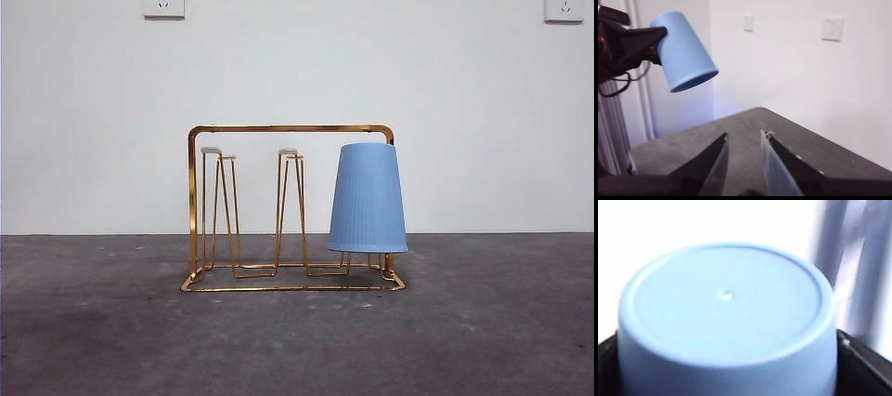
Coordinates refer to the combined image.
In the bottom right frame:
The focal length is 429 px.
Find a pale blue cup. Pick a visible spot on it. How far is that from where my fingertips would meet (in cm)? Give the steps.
Where the fingertips would meet: at (727, 345), depth ≈ 13.3 cm
Pale blue cup: at (729, 353), depth ≈ 9.4 cm
Forward = object depth − fingertip depth = 9.4 − 13.3 = -3.9 cm
Right of the fingertips ≈ 0.0 cm
Down from the fingertips ≈ -0.6 cm
Total distance = √(forward² + right² + down²) = √((-3.9)² + 0.0² + (-0.6)²) = 3.9 cm
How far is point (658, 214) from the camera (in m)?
0.806
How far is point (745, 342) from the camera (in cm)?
9.7
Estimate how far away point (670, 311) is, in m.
0.104
